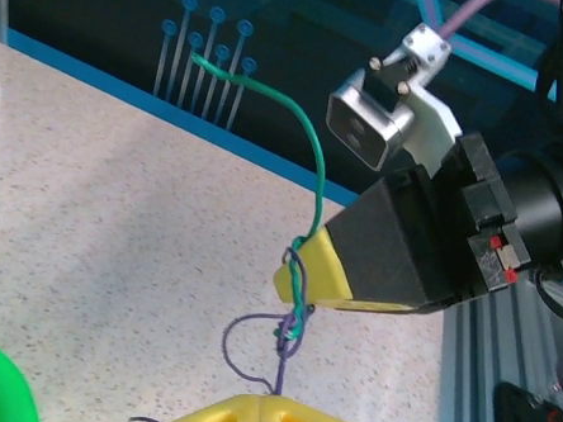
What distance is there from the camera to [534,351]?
0.535m

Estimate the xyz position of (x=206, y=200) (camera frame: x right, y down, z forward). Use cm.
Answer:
(-8.2, -1.1, 53.2)

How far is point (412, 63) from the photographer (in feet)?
0.819

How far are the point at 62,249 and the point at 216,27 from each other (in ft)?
1.074

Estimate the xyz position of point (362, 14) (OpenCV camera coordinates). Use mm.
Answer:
(85, -209, 545)

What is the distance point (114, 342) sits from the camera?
370mm

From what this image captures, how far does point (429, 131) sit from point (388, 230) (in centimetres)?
5.9

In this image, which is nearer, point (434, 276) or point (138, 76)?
point (434, 276)

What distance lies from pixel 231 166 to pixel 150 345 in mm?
270

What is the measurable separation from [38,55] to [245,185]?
344mm

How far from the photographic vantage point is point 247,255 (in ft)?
1.621

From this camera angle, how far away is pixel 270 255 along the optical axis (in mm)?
505

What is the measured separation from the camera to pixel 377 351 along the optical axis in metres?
0.458

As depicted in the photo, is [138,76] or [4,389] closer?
[4,389]

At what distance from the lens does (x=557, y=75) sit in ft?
0.764

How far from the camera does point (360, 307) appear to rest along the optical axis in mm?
234

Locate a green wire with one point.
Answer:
(320, 179)

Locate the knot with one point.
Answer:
[289,325]

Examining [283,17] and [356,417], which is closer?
[356,417]
